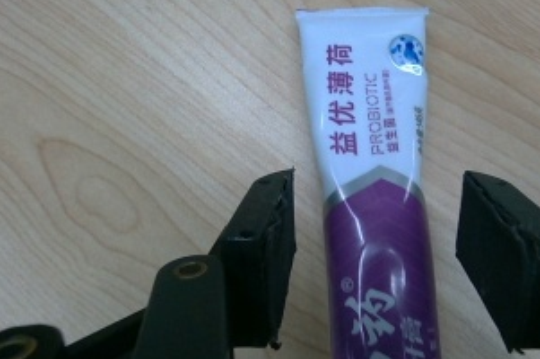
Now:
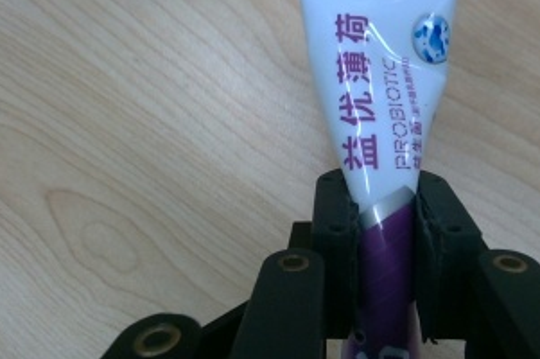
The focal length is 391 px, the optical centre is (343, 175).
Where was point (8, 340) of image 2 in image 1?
out of view
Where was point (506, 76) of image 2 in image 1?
[539, 50]
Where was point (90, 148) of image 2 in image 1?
[92, 97]
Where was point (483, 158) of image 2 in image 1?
[513, 132]
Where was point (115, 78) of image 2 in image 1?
[124, 25]
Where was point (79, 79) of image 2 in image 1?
[84, 24]
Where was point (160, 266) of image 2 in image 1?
[162, 227]
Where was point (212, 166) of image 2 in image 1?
[225, 123]
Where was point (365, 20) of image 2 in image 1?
moved
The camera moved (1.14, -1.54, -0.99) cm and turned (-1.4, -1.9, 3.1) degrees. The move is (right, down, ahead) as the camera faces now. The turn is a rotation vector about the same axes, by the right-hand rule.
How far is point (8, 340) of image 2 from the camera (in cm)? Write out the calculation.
Same point in image 1: out of view, so can't triangulate
Depth by eye: about 13.4 cm
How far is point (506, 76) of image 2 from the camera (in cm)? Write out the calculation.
Same point in image 1: (539, 50)
Lens distortion: small
Without the rotation = (539, 50) rotated by (1.4, 1.9, -3.1) degrees = (550, 26)
Shift in y = 26 - 76 = -50 px
Pixels from centre = 26 - 175 = -149 px
Depth = (focal length * move down - pixels from centre * move ahead) / shift = (391 * (-1.54) - (-149) * (-0.99)) / (-50) = (-602.14 - 147.51) / (-50) = -749.65 / (-50) = 15.0 cm
